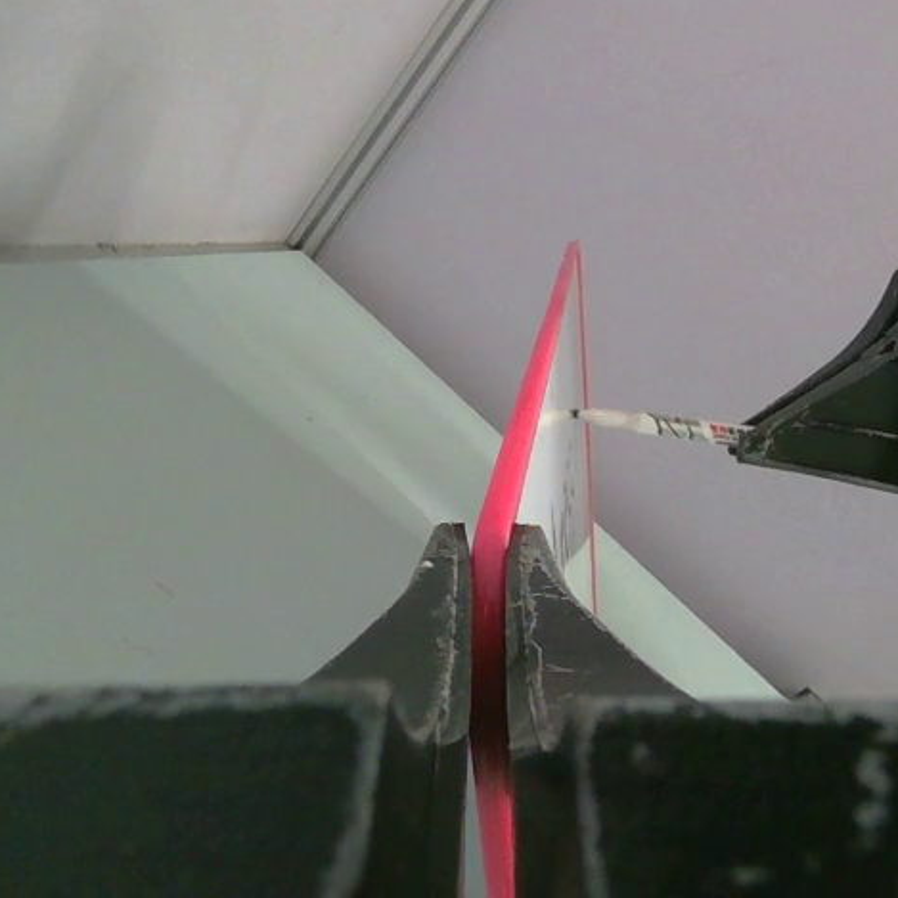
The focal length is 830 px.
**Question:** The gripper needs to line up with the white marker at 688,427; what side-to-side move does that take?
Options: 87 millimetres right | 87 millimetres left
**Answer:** 87 millimetres right

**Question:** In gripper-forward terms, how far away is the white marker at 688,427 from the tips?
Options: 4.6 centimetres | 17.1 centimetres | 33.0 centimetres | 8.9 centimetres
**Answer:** 17.1 centimetres

